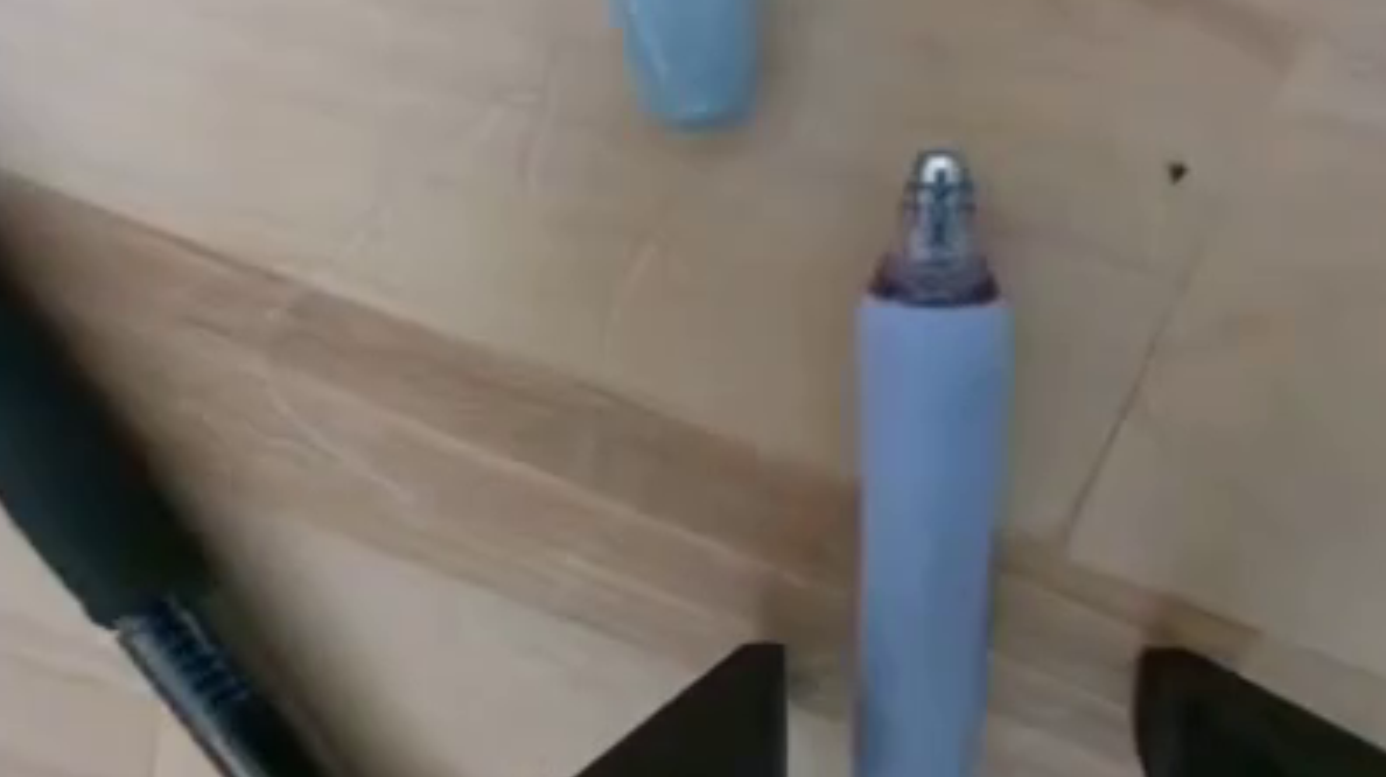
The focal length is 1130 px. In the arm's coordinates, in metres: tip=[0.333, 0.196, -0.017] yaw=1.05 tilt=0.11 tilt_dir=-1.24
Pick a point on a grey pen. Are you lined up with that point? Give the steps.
Grey pen: pixel (929, 526)
Spot straight below the gripper: (961, 686)
Error right in the image ≈ -0.004 m
Error up in the image ≈ 0.024 m
Image right, in the arm's axes = (cos(yaw), sin(yaw)) = (cos(1.05), sin(1.05)) = (0.498, 0.867)
Image up, in the arm's axes = (-sin(yaw), cos(yaw)) = (-0.867, 0.498)
Move = error right × image right + error up × image up = -0.004 × (0.498, 0.867) + 0.024 × (-0.867, 0.498) = (-0.023, 0.008) m
New position = tip + move = (0.333, 0.196) + (-0.023, 0.008) = (0.310, 0.204) m
Distance to move = √((-0.023)² + 0.008²) = 0.024 m
Lined up (within 0.02 m)? 0.024 ≥ 0.02, so no
